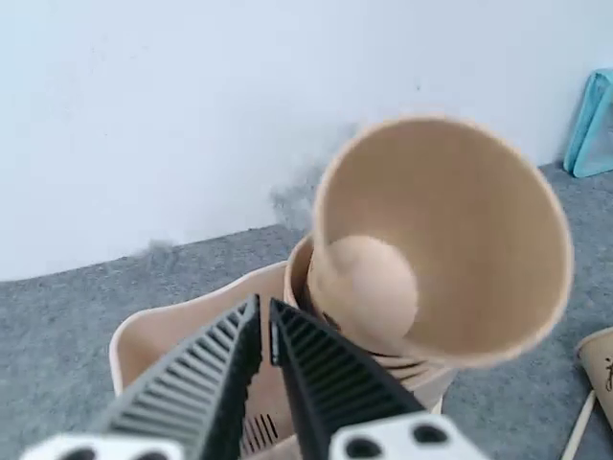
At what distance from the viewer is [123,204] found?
40.3cm

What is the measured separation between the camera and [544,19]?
0.41 metres

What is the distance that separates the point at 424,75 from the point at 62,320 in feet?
1.30

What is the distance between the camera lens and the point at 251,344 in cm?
11.3

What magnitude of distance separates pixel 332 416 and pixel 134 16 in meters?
0.31

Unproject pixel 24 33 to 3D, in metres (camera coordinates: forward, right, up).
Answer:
(0.282, -0.184, 0.130)

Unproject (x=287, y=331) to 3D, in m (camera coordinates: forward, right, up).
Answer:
(0.108, -0.004, -0.025)

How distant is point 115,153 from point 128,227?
0.277ft

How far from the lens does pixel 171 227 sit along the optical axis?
44.0 centimetres

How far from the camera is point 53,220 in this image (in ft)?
1.27

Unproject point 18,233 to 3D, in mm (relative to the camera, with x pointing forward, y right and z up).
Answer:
(385, -254, -2)

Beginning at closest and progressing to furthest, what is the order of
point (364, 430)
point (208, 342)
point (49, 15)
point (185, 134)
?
point (364, 430) < point (208, 342) < point (49, 15) < point (185, 134)

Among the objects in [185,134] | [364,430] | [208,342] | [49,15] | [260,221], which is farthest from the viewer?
[260,221]

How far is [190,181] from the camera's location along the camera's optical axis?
416 millimetres

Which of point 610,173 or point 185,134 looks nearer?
point 185,134

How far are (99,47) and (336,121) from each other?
216 millimetres

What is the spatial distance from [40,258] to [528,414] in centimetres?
43.3

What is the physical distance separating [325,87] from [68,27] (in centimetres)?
20.7

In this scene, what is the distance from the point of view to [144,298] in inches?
15.11

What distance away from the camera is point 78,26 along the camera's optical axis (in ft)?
0.96

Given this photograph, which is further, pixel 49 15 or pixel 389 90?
pixel 389 90

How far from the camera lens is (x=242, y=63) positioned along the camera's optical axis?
1.157ft
